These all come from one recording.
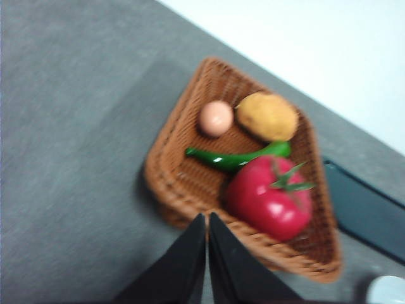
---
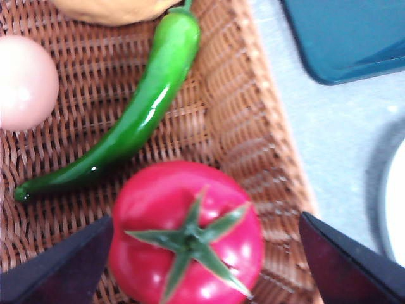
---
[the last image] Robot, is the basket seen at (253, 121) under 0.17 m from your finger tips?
yes
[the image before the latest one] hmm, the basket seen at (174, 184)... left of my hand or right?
left
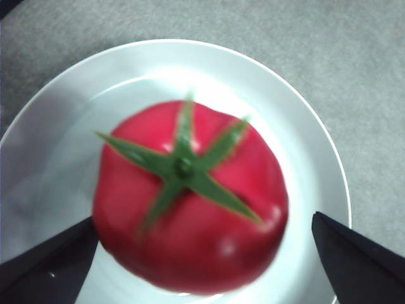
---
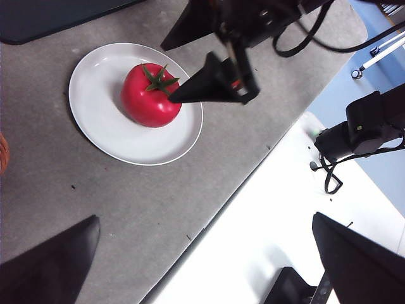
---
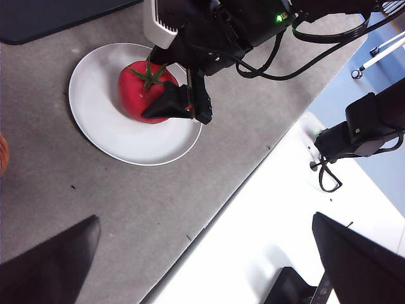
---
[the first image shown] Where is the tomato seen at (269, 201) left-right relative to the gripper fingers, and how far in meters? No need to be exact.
right: 0.05 m
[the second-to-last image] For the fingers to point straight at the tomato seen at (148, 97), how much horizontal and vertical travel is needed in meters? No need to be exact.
left: 0.08 m, up: 0.01 m
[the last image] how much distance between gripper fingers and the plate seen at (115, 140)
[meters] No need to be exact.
0.29 m
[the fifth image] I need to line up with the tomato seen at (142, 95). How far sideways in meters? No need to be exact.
left: 0.08 m
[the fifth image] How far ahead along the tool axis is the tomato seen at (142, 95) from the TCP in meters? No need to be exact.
0.26 m
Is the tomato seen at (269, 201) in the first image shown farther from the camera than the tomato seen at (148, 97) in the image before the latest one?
no
